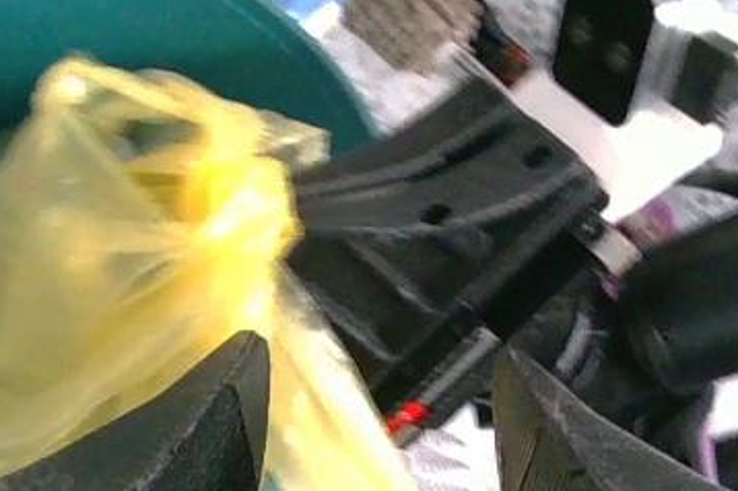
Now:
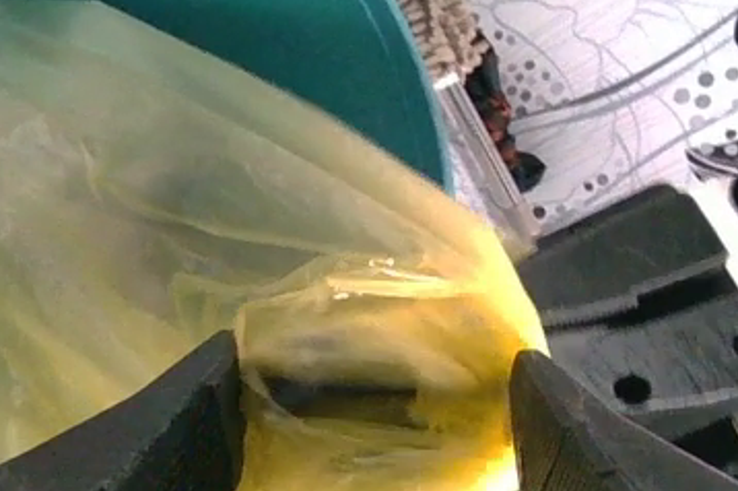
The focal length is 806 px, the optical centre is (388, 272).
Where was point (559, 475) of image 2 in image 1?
on the gripper
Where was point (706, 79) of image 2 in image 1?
out of view
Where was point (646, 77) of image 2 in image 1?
out of view
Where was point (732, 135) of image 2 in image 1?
out of view
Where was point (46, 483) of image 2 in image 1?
on the gripper
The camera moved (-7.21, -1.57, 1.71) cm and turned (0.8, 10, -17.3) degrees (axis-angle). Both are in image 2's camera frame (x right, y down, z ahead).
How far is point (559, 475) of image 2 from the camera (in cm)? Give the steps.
Same point in image 1: it moves with the camera, so can't triangulate
Estimated depth ≈ 10.7 cm
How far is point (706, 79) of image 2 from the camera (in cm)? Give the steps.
Same point in image 1: out of view, so can't triangulate
Estimated depth ≈ 75.7 cm
